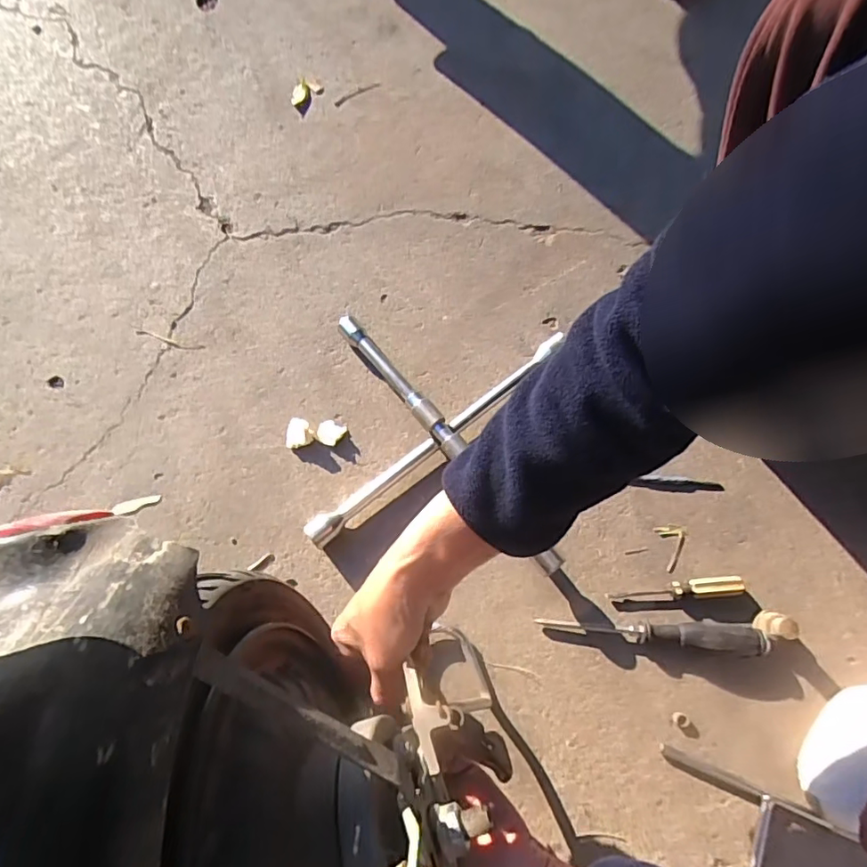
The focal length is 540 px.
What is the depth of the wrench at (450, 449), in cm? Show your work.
Edge pixels: (341, 335), (564, 335)
True span across the line of sight ≈ 22.8 cm
Span in pixels = 564 - 341 = 223 px
Distance = focal length × true span / span in pixels = 540 × 22.8 / 223 = 55.2 cm
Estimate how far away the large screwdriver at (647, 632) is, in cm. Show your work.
Edge pixels: (537, 625), (797, 625)
True span across the line of sight ≈ 23.8 cm
Span in pixels = 797 - 537 = 260 px
Distance = focal length × true span / span in pixels = 540 × 23.8 / 260 = 49.4 cm
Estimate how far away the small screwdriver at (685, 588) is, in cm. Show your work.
Edge pixels: (607, 594), (745, 585)
True span across the line of sight ≈ 13.3 cm
Span in pixels = √((745 - 607)² + (594 - 585)²) = 138 px
Distance = focal length × true span / span in pixels = 540 × 13.3 / 138 = 52.0 cm
